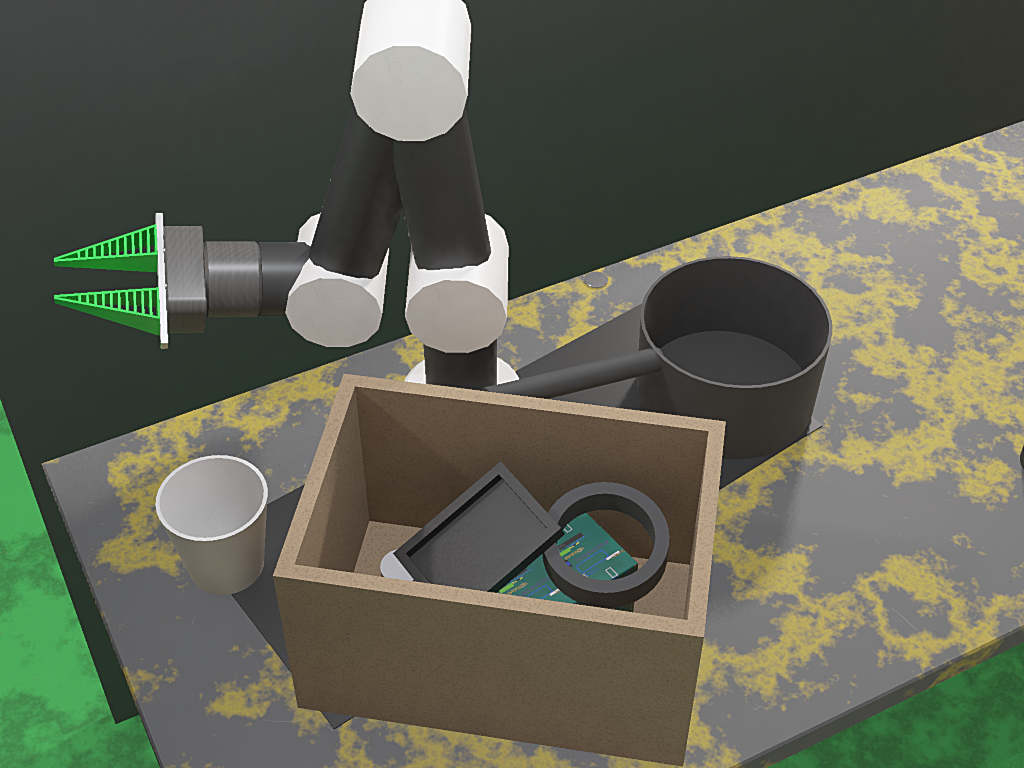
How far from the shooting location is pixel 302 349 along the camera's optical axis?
1.803 metres

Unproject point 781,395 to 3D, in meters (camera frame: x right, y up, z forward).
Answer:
(0.232, -0.010, 1.297)

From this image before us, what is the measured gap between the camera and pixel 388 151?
114.7 cm

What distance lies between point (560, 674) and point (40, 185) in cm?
76.1

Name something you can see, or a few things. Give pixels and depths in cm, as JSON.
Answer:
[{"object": "cup", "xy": [215, 511], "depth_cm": 126.6}]

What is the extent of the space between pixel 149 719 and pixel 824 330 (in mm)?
666

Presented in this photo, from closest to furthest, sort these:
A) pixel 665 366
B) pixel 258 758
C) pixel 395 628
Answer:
pixel 395 628 < pixel 258 758 < pixel 665 366

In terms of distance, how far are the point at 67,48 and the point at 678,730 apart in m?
0.835

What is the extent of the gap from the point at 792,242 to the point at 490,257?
44.5 centimetres

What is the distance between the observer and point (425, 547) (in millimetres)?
1172

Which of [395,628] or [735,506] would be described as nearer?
[395,628]

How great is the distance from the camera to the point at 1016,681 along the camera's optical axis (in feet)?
7.101

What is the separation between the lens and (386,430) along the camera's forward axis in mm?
1208

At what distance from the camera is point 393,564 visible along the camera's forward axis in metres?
1.233

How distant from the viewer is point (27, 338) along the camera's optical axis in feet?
5.251

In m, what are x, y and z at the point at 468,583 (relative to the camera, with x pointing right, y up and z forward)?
(-0.033, -0.151, 1.144)

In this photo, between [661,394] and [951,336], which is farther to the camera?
[951,336]

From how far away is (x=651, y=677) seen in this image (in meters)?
1.059
